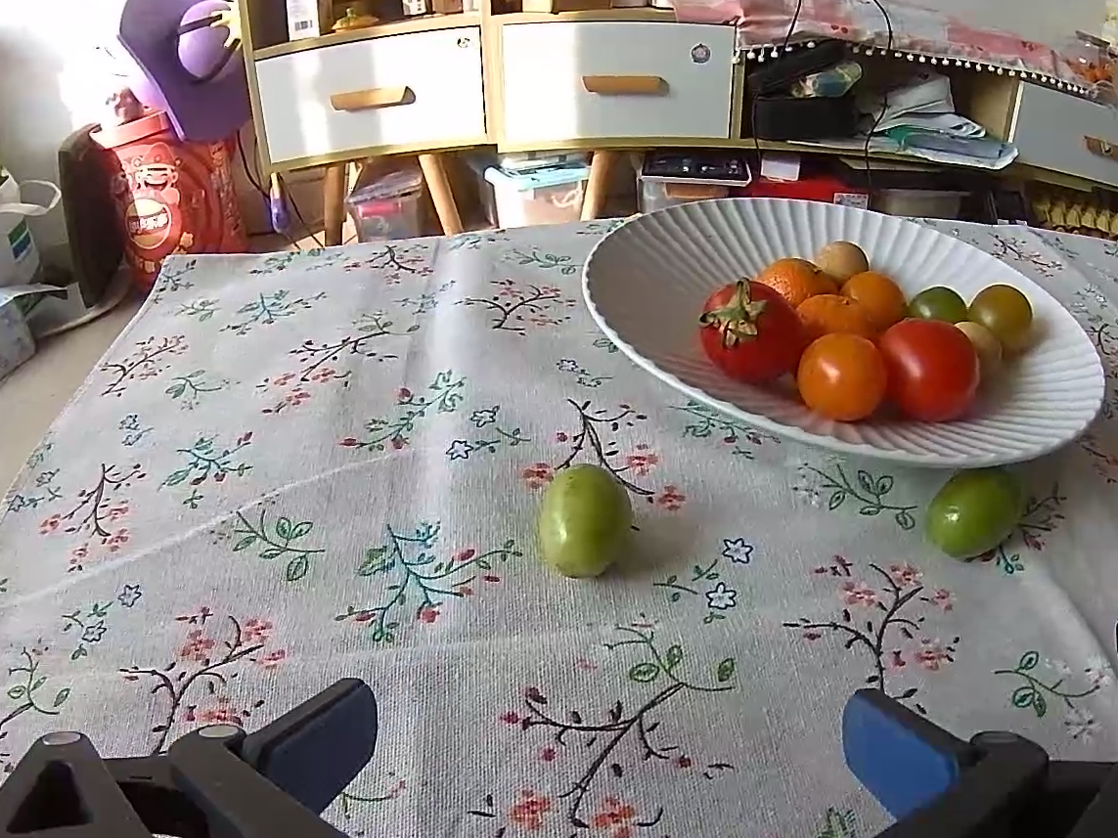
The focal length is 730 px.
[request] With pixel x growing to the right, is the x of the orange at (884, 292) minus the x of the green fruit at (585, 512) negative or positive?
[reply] positive
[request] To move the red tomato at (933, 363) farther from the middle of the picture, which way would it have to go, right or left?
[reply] right
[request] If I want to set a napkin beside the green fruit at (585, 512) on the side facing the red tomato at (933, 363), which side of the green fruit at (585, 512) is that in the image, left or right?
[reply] right
